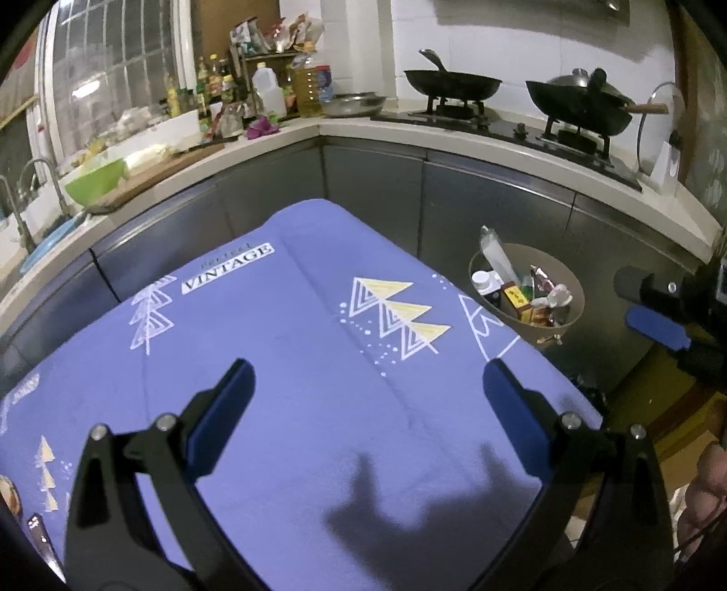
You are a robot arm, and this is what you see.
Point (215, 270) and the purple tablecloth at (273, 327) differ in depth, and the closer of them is the purple tablecloth at (273, 327).
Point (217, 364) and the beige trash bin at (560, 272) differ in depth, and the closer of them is point (217, 364).
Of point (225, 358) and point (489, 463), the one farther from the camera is point (225, 358).
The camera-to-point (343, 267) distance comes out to 390 millimeters.
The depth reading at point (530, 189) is 501 millimeters.
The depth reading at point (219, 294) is 363 millimeters.
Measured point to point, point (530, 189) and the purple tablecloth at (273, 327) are 557 millimeters apart.
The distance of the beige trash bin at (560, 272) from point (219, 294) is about 576 millimeters.
